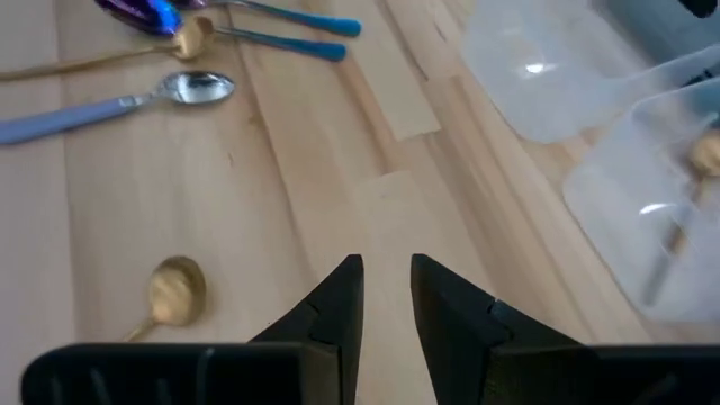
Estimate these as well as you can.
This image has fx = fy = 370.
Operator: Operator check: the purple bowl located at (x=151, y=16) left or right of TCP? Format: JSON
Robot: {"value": "left"}
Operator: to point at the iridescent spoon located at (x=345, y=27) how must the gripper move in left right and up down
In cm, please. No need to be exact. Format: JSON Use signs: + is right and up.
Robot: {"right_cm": -2, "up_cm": 9}
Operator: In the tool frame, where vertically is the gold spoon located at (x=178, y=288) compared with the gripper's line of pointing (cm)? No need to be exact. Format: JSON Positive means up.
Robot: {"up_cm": -6}
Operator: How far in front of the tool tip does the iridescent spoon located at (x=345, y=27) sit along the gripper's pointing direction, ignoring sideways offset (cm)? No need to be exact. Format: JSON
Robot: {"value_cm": 27}
